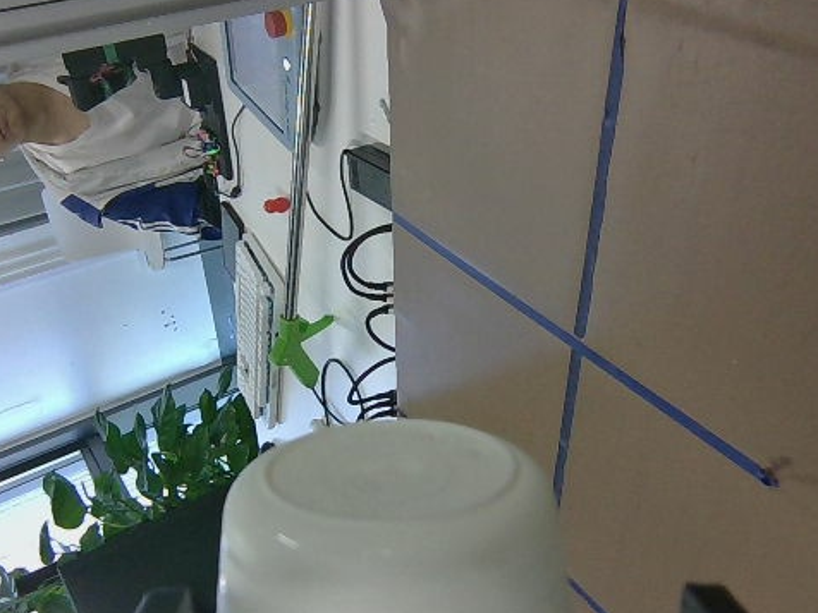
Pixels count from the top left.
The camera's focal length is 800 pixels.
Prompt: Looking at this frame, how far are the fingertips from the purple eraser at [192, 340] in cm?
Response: There isn't a purple eraser in this view.

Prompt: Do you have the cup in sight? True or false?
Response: True

